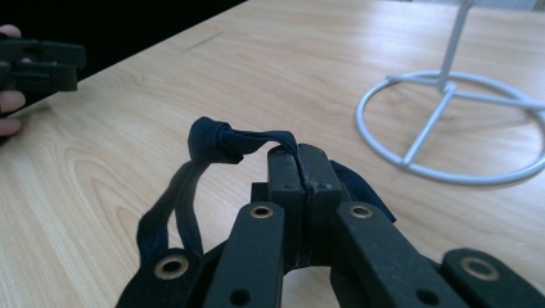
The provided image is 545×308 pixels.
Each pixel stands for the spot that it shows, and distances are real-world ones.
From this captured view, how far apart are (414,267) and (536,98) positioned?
26.4 centimetres

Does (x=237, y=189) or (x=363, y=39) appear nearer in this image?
(x=237, y=189)

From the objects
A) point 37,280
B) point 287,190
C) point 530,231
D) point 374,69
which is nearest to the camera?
point 287,190

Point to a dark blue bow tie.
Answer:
(219,145)

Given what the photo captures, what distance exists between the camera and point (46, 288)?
0.169m

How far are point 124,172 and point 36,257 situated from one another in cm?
8.0

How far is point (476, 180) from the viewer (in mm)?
175

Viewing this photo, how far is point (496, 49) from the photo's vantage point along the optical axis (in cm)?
28.5

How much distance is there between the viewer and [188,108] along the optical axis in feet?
0.956

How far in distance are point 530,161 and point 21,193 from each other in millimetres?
388

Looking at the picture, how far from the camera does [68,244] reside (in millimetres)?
190

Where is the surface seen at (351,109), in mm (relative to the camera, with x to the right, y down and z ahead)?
(71, -39, 250)

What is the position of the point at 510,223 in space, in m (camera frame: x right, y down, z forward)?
(0.134, 0.040, 0.156)

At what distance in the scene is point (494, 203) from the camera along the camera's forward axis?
0.544ft

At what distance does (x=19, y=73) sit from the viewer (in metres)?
0.230

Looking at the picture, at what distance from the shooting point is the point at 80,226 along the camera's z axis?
200mm

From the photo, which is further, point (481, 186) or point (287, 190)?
point (481, 186)

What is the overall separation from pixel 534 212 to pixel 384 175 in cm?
8.2
